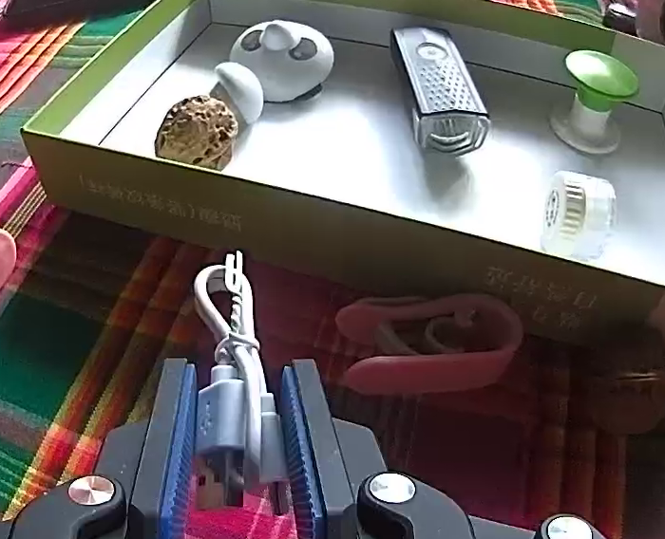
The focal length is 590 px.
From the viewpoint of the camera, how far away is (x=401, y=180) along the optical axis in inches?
8.22

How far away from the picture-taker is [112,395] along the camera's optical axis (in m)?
0.15

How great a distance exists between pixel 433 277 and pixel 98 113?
141 millimetres

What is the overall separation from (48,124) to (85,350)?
0.264 ft

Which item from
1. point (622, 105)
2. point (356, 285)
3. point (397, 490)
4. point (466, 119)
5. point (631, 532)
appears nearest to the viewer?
point (397, 490)

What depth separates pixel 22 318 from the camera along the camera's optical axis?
16.6cm

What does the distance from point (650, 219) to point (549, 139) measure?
0.05m

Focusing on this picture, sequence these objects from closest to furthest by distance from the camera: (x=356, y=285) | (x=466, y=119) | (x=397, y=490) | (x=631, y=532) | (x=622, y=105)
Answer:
(x=397, y=490) < (x=631, y=532) < (x=356, y=285) < (x=466, y=119) < (x=622, y=105)

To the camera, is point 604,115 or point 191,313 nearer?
point 191,313

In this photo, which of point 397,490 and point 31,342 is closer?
point 397,490

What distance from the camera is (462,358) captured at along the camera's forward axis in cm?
14.6

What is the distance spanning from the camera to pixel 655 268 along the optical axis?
0.615 feet

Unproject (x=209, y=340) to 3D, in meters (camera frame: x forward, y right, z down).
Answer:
(0.165, -0.035, 0.021)

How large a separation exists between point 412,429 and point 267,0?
0.21 metres

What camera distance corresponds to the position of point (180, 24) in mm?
250

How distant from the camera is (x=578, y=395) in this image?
159mm

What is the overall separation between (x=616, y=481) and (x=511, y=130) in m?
0.14

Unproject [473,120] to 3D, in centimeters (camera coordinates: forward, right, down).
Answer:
(20.4, 5.2, -5.3)

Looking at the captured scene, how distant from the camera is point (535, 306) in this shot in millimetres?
158

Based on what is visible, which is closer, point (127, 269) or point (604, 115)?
point (127, 269)

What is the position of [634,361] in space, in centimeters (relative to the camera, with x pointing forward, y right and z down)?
(13.9, 8.1, 2.5)

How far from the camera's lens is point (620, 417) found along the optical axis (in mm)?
140

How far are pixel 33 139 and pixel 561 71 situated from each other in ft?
0.74
